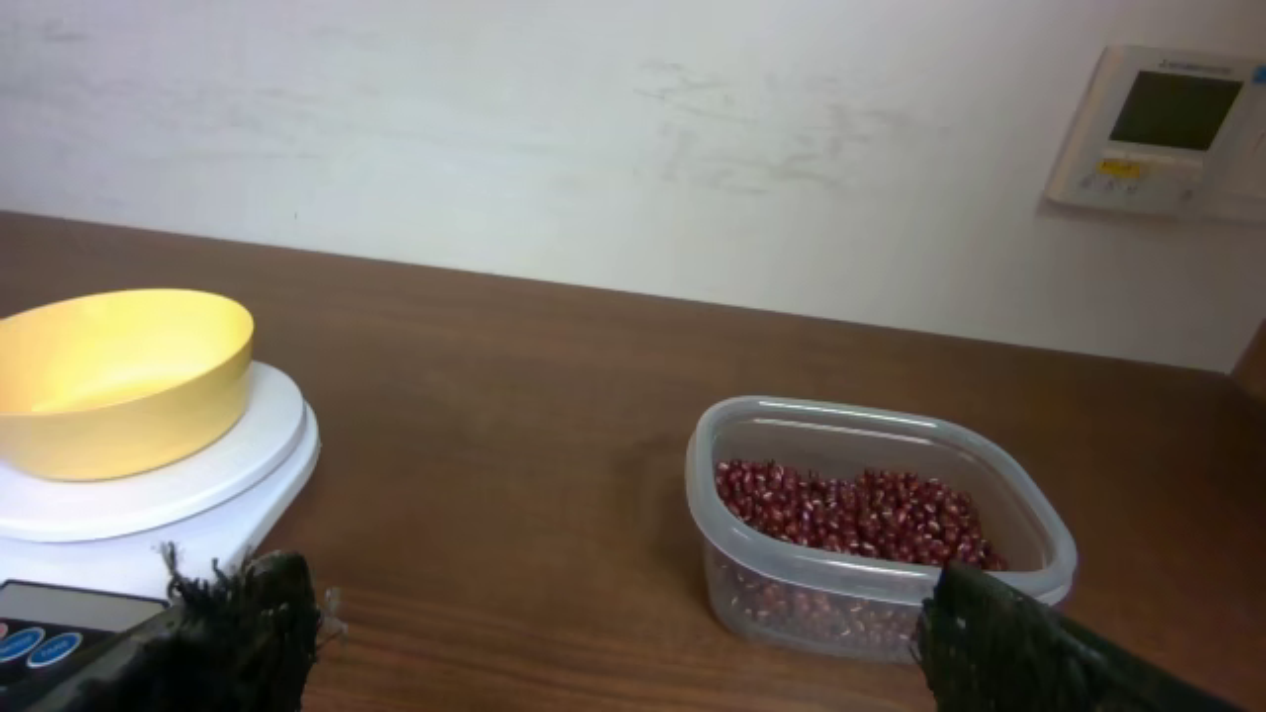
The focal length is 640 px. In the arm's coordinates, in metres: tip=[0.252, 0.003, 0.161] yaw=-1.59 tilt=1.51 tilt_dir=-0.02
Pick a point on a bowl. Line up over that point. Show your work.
Bowl: pixel (125, 362)
Spot straight below the gripper: below the picture
Offset right in the picture ~ -0.265 m
Offset up in the picture ~ 0.233 m
Picture right, in the arm's axes = (cos(yaw), sin(yaw)) = (cos(-1.59), sin(-1.59)) = (-0.019, -1.000)
Picture up, in the arm's axes = (-sin(yaw), cos(yaw)) = (1.000, -0.019)
Move = offset right * picture right + offset up * picture up = -0.265 * (-0.019, -1.000) + 0.233 * (1.000, -0.019) = (0.238, 0.261) m
New position = tip + move = (0.252, 0.003) + (0.238, 0.261) = (0.490, 0.264) m
Length of the move = sqrt(0.238**2 + 0.261**2) = 0.353 m
Lined up before the move (within 0.02 m)? 0.353 >= 0.02, so no
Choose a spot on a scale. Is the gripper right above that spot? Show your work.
Scale: pixel (86, 531)
Spot straight below the gripper: below the picture
Offset right in the picture ~ -0.217 m
Offset up in the picture ~ 0.132 m
Picture right, in the arm's axes = (cos(yaw), sin(yaw)) = (cos(-1.59), sin(-1.59)) = (-0.019, -1.000)
Picture up, in the arm's axes = (-sin(yaw), cos(yaw)) = (1.000, -0.019)
Move = offset right * picture right + offset up * picture up = -0.217 * (-0.019, -1.000) + 0.132 * (1.000, -0.019) = (0.136, 0.214) m
New position = tip + move = (0.252, 0.003) + (0.136, 0.214) = (0.388, 0.217) m
Length of the move = sqrt(0.136**2 + 0.214**2) = 0.254 m
Lined up (within 0.02 m)? 0.254 >= 0.02, so no
